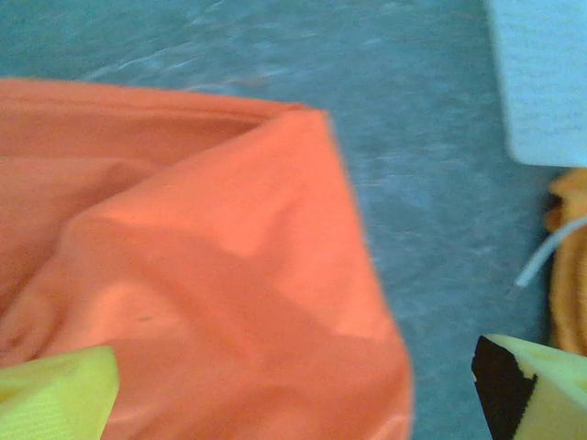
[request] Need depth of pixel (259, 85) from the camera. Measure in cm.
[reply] 26.5 centimetres
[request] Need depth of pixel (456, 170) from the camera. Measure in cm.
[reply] 33.9 centimetres
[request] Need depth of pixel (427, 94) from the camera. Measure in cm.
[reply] 33.2 centimetres
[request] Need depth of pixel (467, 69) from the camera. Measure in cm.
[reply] 35.5 centimetres
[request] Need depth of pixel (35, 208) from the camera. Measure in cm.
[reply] 19.8 centimetres
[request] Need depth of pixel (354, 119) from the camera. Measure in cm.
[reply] 29.7 centimetres
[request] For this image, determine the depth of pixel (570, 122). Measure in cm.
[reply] 41.0 centimetres
